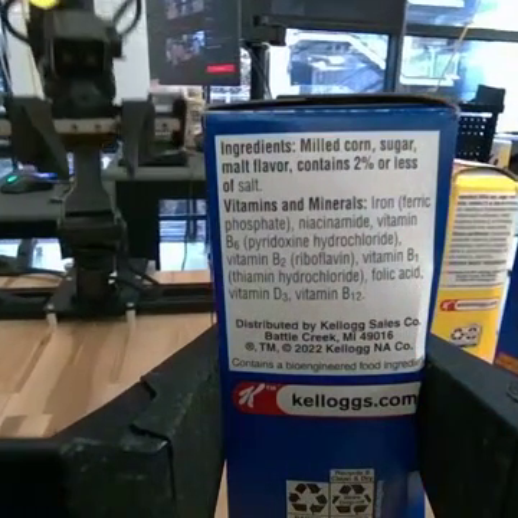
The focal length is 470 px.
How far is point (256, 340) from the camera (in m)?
0.081
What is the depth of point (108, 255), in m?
0.659
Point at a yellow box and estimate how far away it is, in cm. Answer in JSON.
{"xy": [484, 215], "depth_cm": 23.0}
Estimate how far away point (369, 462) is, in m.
0.087
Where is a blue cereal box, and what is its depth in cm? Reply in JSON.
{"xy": [330, 166], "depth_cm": 7.2}
